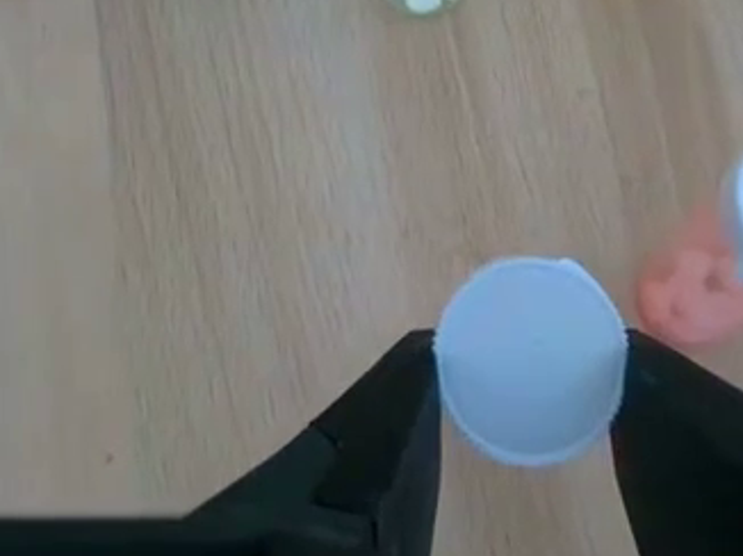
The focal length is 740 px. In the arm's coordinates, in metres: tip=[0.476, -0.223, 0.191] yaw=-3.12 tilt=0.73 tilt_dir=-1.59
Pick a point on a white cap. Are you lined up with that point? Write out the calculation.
White cap: pixel (529, 331)
Spot straight below the gripper: (519, 374)
Error right in the picture ≈ 0.000 m
Error up in the picture ≈ 0.002 m
Picture right, in the arm's axes = (cos(yaw), sin(yaw)) = (cos(-3.12), sin(-3.12)) = (-1.000, -0.022)
Picture up, in the arm's axes = (-sin(yaw), cos(yaw)) = (0.022, -1.000)
Move = error right × picture right + error up × picture up = 0.000 × (-1.000, -0.022) + 0.002 × (0.022, -1.000) = (0.000, -0.002) m
Goal = tip + move = (0.476, -0.223) + (0.000, -0.002) = (0.476, -0.225) m
Distance to move = √(0.000² + (-0.002)²) = 0.002 m
Lined up (within 0.02 m)? 0.002 < 0.02, so yes
